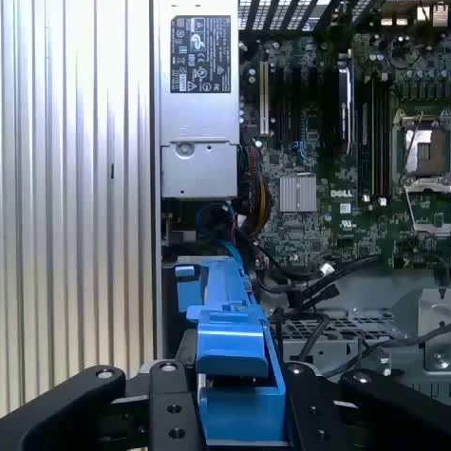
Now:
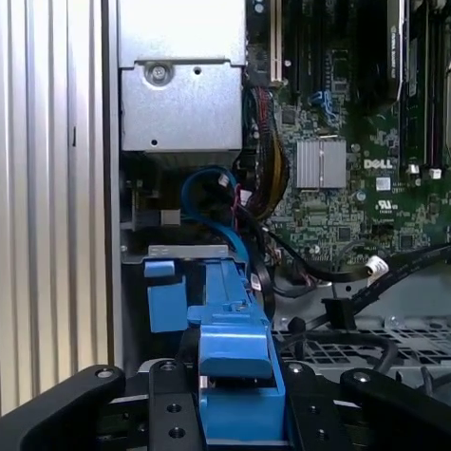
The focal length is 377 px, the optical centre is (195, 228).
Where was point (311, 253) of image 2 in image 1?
[291, 260]
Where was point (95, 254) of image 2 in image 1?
[128, 261]
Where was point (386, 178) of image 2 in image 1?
[347, 204]
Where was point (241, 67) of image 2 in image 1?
[236, 145]
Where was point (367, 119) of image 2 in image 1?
[333, 160]
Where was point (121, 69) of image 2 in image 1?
[161, 146]
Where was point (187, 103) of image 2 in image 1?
[203, 167]
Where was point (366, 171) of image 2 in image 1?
[332, 199]
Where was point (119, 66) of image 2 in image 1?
[160, 144]
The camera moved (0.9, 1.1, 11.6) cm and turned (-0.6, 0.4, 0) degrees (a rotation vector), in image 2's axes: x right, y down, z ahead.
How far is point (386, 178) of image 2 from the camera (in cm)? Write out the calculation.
In image 1: (347, 204)
Lens distortion: small
Without the rotation = (347, 204) rotated by (0.6, -0.4, 0) degrees = (344, 200)
Shift in x = 344 - 386 = -42 px
Pixels from centre = 344 - 195 = 149 px
Depth = (focal length · move right - pixels from centre · move ahead) / shift = (377 · 0.9 - 149 · 11.6) / (-42) = (339.3 - 1728.4) / (-42) = -1389.1 / (-42) = 33.1 cm
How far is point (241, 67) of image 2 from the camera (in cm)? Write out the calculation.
In image 1: (236, 145)
Lens distortion: small
Without the rotation = (236, 145) rotated by (0.6, -0.4, 0) degrees = (233, 141)
Shift in y = 141 - 67 = 74 px
Pixels from centre = 141 - 228 = -87 px
Depth = (focal length · move down - pixels from centre · move ahead) / shift = (377 · 1.1 - (-87) · 11.6) / 74 = (414.7 - (-1009.2)) / 74 = 1423.9 / 74 = 19.2 cm
